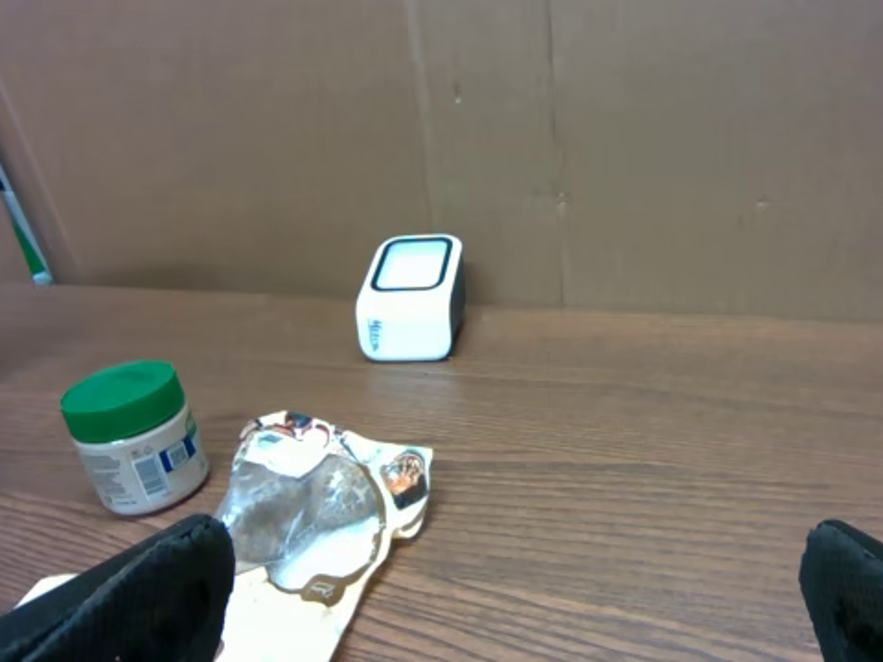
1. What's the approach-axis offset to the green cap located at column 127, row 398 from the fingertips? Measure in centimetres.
25 centimetres
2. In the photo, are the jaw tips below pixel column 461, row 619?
no
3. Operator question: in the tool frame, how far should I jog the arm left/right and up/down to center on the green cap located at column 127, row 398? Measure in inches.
left: 10 inches, down: 5 inches
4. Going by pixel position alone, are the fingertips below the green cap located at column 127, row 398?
yes
